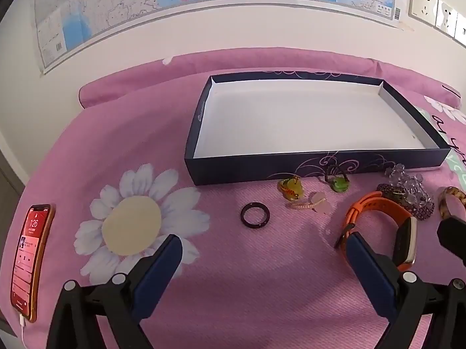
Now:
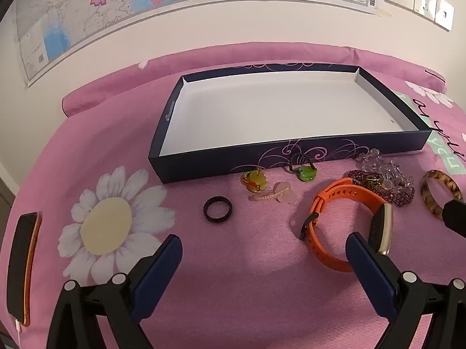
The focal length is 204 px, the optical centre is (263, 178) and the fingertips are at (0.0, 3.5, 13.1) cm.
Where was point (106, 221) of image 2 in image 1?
[132, 221]
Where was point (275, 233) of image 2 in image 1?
[311, 242]
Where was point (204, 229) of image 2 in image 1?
[242, 234]
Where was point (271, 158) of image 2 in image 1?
[308, 168]
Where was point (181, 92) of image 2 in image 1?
[210, 93]
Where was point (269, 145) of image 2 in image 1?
[309, 155]
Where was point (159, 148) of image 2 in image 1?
[193, 149]
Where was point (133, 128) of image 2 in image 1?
[160, 125]
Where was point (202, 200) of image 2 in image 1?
[239, 205]
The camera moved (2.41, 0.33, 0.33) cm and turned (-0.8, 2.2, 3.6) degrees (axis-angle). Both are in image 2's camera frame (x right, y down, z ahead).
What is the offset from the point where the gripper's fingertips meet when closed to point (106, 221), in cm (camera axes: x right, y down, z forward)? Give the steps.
Match in image 1: (132, 221)
Lens distortion: too large to triangulate
Depth by eye ≈ 13.9 cm
Right of the camera ≈ -13.9 cm
Down from the camera ≈ 3.9 cm
From the fingertips = (right, down, depth) - fingertips = (-13.9, 3.9, 13.9) - (0.0, 3.5, 13.1) = (-13.9, 0.4, 0.8) cm
Is that point where the fingertips would close? no
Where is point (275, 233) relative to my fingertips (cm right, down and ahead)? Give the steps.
Match in image 1: (311, 242)
Lens distortion: too large to triangulate
Depth by eye ≈ 13.8 cm
Right of the camera ≈ 0.9 cm
Down from the camera ≈ 3.9 cm
From the fingertips = (right, down, depth) - fingertips = (0.9, 3.9, 13.8) - (0.0, 3.5, 13.1) = (0.9, 0.4, 0.7) cm
Is that point where the fingertips would close? maybe
